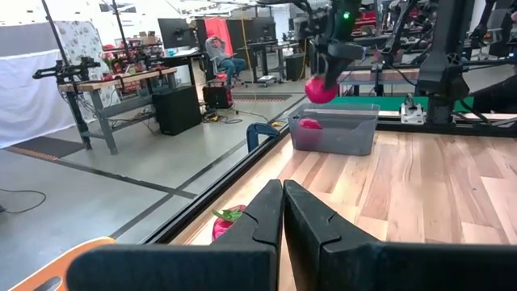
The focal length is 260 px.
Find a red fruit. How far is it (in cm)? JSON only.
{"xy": [320, 96], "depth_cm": 54.9}
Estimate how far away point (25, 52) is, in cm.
389.0
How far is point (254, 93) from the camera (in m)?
5.67
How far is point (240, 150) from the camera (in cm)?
297.0
